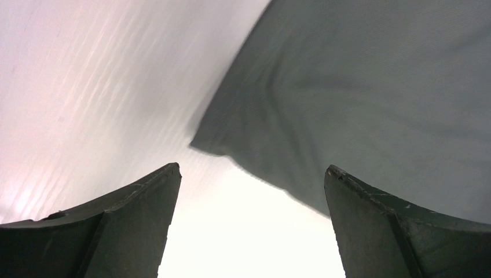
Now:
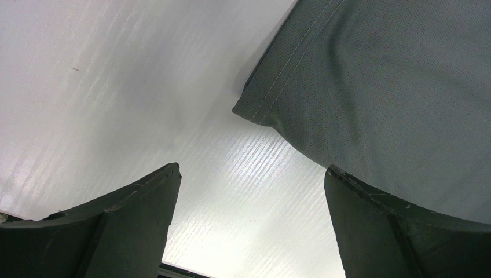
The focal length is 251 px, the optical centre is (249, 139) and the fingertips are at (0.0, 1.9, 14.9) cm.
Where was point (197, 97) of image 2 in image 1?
[160, 135]
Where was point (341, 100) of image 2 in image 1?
[283, 130]
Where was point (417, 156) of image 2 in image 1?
[363, 173]
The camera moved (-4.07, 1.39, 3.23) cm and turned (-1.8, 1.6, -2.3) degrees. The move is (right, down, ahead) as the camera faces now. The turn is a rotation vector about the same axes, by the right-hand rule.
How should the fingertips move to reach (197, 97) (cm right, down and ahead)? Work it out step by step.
Match in image 1: (160, 135)
Lens distortion: small
Without the rotation = (160, 135) rotated by (1.8, -1.6, 2.3) degrees = (152, 123)
Parallax in x = 152 - 197 = -45 px
Pixels from centre = 152 - 249 = -97 px
Depth = (focal length * move right - pixels from centre * move ahead) / parallax = (251 * (-4.07) - (-97) * 3.23) / (-45) = (-1021.57 - (-313.31)) / (-45) = -708.26 / (-45) = 15.7 cm
Right of the camera = (x - centre x) * depth / focal length = (197 - 249) * 15.7 / 251 = -3.3 cm
Down from the camera = (y - centre y) * depth / focal length = (97 - 139) * 15.7 / 251 = -2.6 cm
Offset = (right, down, depth) - fingertips = (-3.3, -2.6, 15.7) - (0.0, 1.9, 14.9) = (-3.3, -4.5, 0.8) cm
Is that point where the fingertips would close? no
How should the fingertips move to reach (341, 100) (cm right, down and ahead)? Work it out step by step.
Match in image 1: (283, 130)
Lens distortion: small
Without the rotation = (283, 130) rotated by (1.8, -1.6, 2.3) degrees = (276, 123)
Parallax in x = 276 - 341 = -65 px
Pixels from centre = 276 - 249 = 27 px
Depth = (focal length * move right - pixels from centre * move ahead) / parallax = (251 * (-4.07) - 27 * 3.23) / (-65) = (-1021.57 - 87.21) / (-65) = -1108.78 / (-65) = 17.1 cm
Right of the camera = (x - centre x) * depth / focal length = (341 - 249) * 17.1 / 251 = 6.3 cm
Down from the camera = (y - centre y) * depth / focal length = (100 - 139) * 17.1 / 251 = -2.7 cm
Offset = (right, down, depth) - fingertips = (6.3, -2.7, 17.1) - (0.0, 1.9, 14.9) = (6.3, -4.6, 2.2) cm
Is that point where the fingertips would close? no
